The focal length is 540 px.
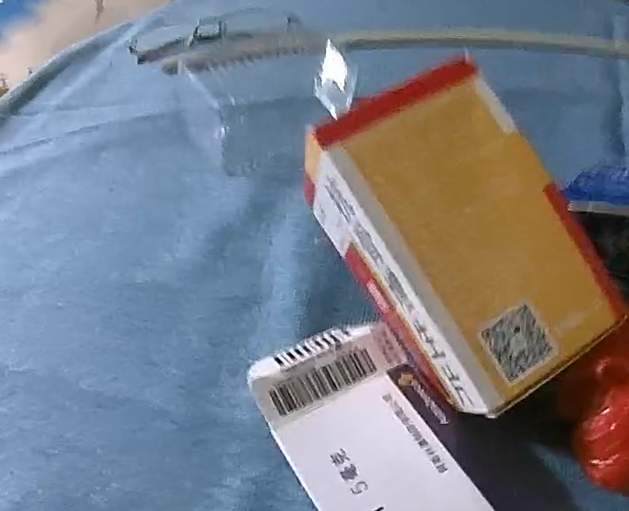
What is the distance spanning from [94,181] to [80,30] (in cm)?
91.6

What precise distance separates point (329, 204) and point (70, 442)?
113 millimetres

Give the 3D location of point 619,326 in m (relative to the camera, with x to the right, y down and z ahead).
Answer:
(0.080, 0.016, 0.126)

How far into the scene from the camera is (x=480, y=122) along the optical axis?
128 millimetres

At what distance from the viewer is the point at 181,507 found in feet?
0.46

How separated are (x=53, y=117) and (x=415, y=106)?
0.981 feet

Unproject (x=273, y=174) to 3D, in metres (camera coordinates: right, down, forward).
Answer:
(-0.020, -0.038, 0.252)

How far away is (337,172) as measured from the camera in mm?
128

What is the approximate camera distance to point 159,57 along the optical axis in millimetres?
386

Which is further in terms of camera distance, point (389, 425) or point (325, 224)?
point (325, 224)

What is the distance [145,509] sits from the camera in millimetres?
141

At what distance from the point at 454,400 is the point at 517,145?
6.8 centimetres

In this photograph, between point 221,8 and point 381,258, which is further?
point 221,8

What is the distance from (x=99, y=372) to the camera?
180 mm

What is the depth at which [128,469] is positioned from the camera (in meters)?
0.15

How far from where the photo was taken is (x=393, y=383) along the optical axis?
0.15 meters

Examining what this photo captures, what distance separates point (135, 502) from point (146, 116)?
23.7 centimetres

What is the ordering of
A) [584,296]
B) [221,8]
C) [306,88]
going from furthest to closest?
[221,8] → [306,88] → [584,296]

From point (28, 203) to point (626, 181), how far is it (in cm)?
28.3

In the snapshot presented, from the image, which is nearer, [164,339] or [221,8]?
[164,339]

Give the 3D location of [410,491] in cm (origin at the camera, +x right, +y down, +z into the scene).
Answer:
(2.3, 5.8, 12.3)

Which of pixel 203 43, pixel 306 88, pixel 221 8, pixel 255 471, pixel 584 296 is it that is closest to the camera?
pixel 584 296

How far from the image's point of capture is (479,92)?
130 millimetres
